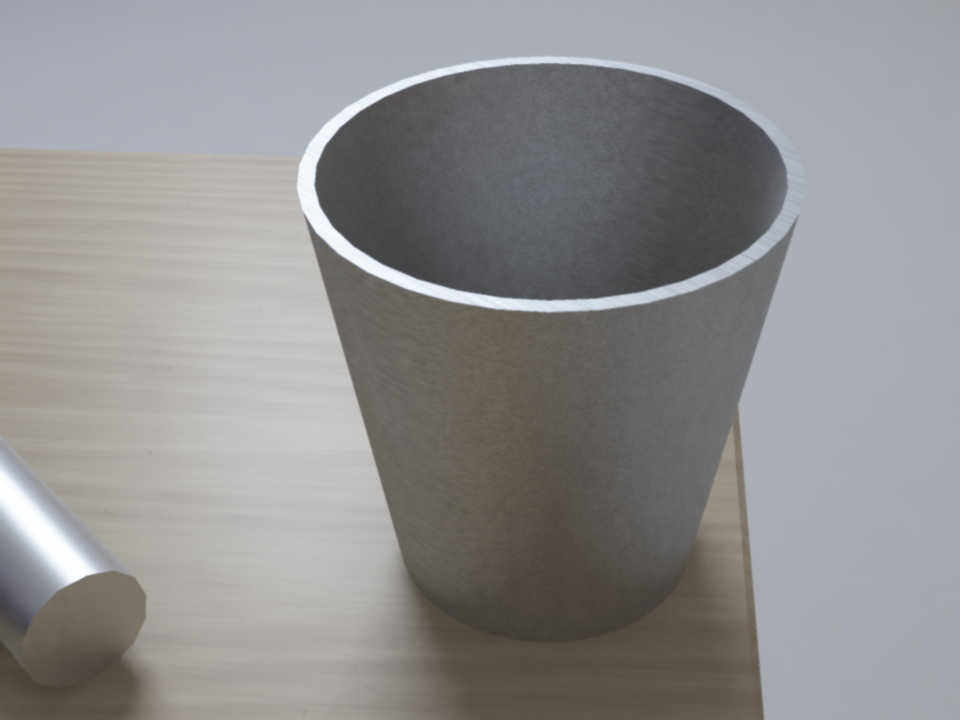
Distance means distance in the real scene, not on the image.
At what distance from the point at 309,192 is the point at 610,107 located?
0.244 ft

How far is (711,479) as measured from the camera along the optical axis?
28.3 cm

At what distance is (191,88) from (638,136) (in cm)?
230.7

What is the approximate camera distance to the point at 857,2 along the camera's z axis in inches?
107.81

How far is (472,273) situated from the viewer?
313mm

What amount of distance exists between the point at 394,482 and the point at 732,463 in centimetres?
9.3

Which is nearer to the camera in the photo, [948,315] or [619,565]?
[619,565]

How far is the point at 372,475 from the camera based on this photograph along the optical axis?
0.332 m

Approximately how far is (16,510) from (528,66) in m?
0.137

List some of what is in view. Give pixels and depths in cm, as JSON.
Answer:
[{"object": "cup", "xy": [540, 402], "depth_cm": 23.9}]

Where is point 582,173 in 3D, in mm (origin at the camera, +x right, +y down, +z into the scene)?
(22, -40, 304)

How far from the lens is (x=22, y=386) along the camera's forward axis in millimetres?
361

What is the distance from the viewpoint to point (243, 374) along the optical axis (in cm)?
36.3

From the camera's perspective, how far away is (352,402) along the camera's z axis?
353mm

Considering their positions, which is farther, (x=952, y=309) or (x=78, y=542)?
(x=952, y=309)

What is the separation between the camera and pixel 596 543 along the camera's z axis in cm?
26.8

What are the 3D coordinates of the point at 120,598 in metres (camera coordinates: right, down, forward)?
(-0.070, 0.047, 0.280)

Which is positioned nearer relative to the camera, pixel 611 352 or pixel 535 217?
pixel 611 352
